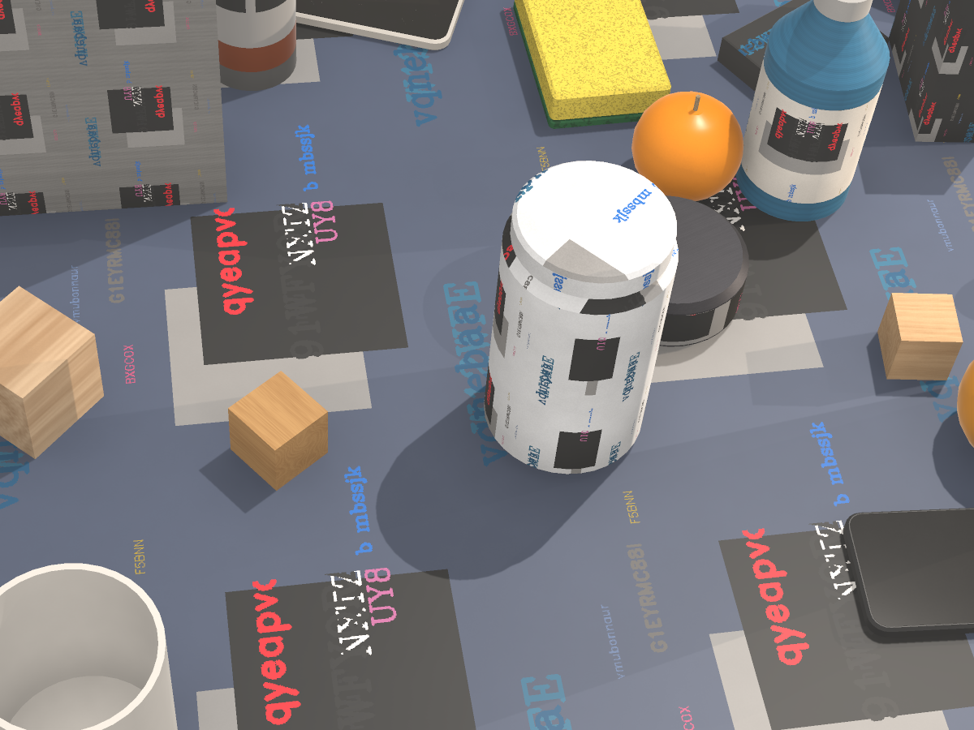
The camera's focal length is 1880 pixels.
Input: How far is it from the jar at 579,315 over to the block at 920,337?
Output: Approximately 22.8 cm
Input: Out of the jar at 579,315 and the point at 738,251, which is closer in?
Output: The jar at 579,315
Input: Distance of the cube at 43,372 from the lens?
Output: Approximately 90.7 cm
